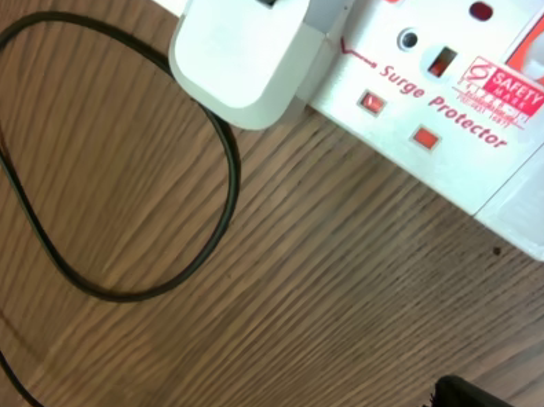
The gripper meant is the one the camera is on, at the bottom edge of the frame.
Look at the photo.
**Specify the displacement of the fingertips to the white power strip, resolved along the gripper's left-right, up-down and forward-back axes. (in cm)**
Right 8.7 cm, up 5.4 cm and forward 7.3 cm.

